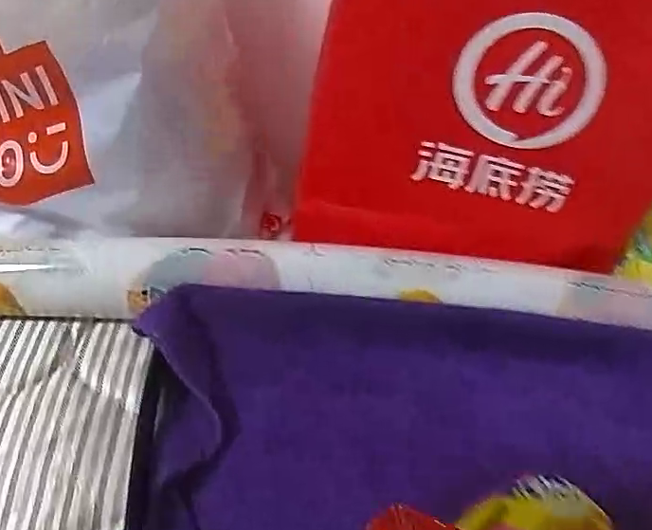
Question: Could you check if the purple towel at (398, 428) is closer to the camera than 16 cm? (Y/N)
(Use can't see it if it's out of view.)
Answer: N.

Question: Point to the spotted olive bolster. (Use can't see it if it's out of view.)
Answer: can't see it

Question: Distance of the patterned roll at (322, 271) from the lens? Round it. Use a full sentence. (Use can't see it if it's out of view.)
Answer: In camera coordinates, the patterned roll at (322, 271) has a depth of 31 cm.

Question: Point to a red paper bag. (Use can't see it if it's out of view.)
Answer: (521, 58)

